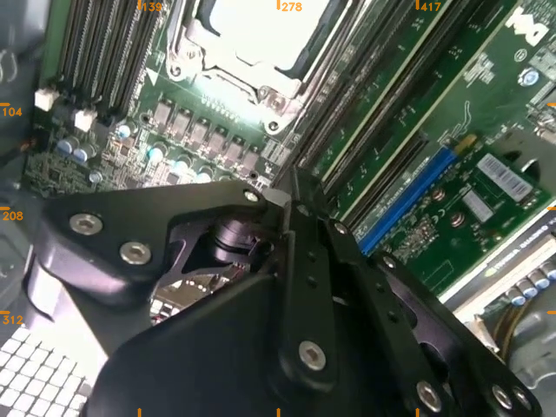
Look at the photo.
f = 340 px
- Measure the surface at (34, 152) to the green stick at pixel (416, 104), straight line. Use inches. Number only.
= 8.4
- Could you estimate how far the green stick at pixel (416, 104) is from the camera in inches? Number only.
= 6.1
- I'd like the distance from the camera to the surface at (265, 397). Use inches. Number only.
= 2.3
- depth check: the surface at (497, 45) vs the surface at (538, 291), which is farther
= surface at (538, 291)
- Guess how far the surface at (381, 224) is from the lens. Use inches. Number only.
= 8.0
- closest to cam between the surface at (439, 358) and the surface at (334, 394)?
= surface at (334, 394)
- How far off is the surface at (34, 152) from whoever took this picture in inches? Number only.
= 8.0
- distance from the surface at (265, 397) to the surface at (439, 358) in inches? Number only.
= 2.5
